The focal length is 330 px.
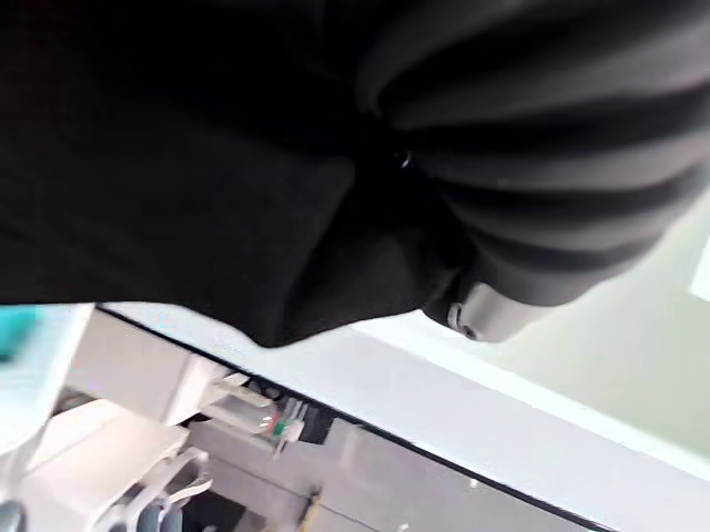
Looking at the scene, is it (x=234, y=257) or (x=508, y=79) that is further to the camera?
(x=234, y=257)

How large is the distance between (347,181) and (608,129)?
4.3 cm

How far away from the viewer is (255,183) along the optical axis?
0.061 metres

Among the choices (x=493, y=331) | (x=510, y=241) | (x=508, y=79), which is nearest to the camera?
(x=508, y=79)

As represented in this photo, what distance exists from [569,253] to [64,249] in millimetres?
97

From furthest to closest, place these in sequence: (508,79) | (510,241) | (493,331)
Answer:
(493,331)
(510,241)
(508,79)

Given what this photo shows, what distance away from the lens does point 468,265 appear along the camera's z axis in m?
0.082

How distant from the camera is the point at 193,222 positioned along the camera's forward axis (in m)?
0.065

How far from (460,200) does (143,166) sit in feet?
0.186

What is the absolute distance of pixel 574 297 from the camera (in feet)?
0.227

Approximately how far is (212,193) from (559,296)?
7.2cm

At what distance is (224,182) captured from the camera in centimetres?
6.0

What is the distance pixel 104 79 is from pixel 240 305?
47 millimetres

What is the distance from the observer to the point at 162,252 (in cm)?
6.9

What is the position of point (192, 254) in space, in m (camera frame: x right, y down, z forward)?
(-0.036, -0.005, 0.069)

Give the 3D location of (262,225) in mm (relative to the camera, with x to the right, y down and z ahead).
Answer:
(-20, -10, 66)

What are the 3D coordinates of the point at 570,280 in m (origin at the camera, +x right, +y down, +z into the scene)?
(0.040, 0.001, 0.065)

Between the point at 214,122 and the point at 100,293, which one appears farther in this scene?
the point at 100,293

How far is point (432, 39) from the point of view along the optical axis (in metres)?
0.044

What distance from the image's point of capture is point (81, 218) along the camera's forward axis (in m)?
0.062

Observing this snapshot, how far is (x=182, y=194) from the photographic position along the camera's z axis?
61mm
